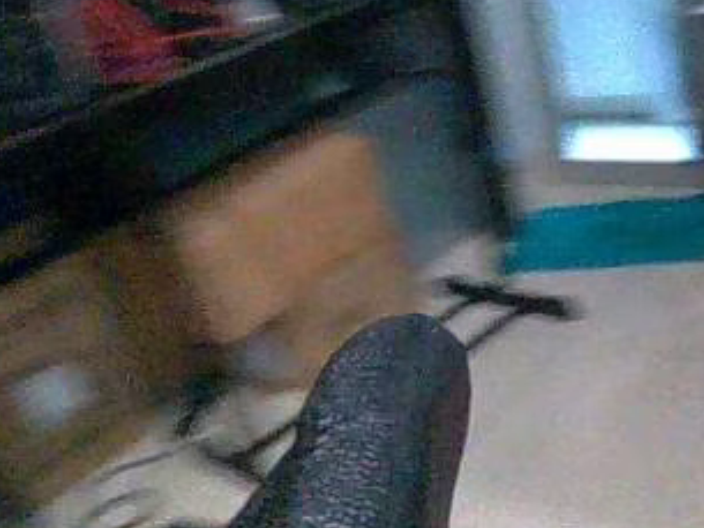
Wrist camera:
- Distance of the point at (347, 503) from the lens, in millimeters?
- I'd say 65 mm.
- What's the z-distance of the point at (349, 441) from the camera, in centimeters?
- I'd estimate 7.1 cm.
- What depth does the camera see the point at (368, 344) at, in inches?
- It's about 3.6 in away.
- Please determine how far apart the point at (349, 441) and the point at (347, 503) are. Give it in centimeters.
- About 0.7 cm.
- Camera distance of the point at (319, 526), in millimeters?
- About 64 mm.
